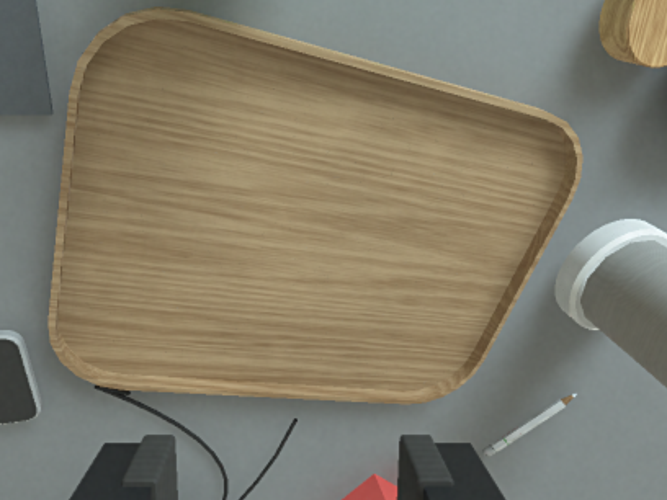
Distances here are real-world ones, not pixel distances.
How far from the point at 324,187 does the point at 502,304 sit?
177 millimetres

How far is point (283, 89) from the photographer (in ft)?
0.950

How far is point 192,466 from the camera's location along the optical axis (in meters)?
0.414

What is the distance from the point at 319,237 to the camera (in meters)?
0.342

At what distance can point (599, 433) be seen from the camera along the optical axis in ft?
1.807

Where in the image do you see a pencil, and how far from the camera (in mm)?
[528,425], 501 mm

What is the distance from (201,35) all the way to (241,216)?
0.340 feet

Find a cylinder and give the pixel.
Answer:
(661, 7)

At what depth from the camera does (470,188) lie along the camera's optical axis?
1.173 feet

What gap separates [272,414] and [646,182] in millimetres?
324

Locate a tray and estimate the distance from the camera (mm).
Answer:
(290,216), 328 mm

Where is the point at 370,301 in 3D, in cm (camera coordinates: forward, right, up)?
(38.0, 2.5, -3.7)

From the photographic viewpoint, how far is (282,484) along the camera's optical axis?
0.455m

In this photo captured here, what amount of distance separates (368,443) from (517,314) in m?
0.165

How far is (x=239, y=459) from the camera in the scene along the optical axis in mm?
426

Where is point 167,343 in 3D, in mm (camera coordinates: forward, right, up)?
(348, -111, -63)

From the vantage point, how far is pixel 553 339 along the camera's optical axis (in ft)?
1.510
